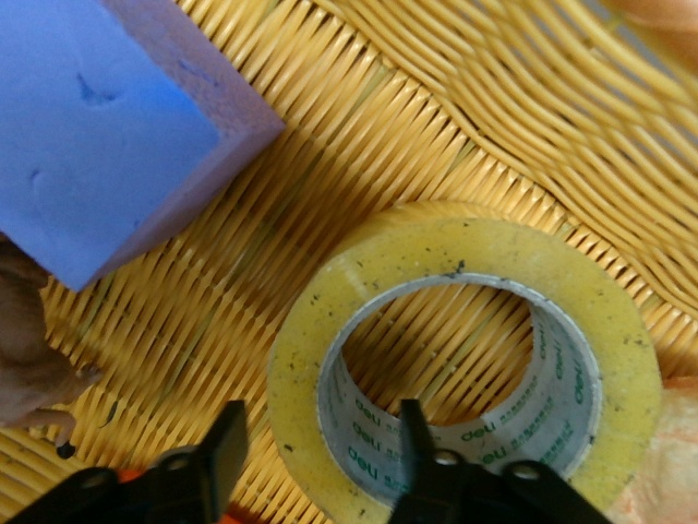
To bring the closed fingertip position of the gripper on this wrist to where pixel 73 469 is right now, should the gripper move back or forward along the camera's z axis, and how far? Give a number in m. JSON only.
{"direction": "forward", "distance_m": 0.020}

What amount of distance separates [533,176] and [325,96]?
0.078 m

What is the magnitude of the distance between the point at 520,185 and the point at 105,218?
13.1 centimetres

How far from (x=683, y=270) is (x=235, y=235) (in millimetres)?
157

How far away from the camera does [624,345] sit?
11.2 centimetres

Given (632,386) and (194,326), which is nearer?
(632,386)

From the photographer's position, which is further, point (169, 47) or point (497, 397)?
point (497, 397)

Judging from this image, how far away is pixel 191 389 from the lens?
17.9 cm

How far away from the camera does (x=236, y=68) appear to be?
147mm

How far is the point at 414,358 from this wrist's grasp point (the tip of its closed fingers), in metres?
0.043

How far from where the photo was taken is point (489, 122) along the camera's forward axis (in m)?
0.136

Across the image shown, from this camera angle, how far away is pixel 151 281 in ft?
0.554

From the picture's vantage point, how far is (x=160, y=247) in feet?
0.543

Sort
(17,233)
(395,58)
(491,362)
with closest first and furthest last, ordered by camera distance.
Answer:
(17,233) → (395,58) → (491,362)

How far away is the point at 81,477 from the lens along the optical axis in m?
0.103

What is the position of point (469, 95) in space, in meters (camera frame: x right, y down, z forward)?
(0.037, -0.053, 0.132)

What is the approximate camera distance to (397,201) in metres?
0.155

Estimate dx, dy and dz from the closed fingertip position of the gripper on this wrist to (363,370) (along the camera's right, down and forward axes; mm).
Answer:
(16, -16, 9)

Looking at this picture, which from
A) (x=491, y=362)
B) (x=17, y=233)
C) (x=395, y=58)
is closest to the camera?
(x=17, y=233)

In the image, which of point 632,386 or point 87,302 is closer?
point 632,386

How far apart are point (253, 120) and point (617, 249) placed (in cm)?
13.2

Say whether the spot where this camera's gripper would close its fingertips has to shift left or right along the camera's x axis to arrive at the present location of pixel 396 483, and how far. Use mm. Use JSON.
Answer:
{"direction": "right", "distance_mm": 26}

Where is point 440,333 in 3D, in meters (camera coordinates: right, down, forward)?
(0.035, 0.028, 0.167)

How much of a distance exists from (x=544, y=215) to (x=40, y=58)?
6.09 inches

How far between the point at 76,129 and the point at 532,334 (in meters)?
0.162

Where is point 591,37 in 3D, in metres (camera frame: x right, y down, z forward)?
(0.054, -0.051, 0.094)

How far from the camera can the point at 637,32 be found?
88mm
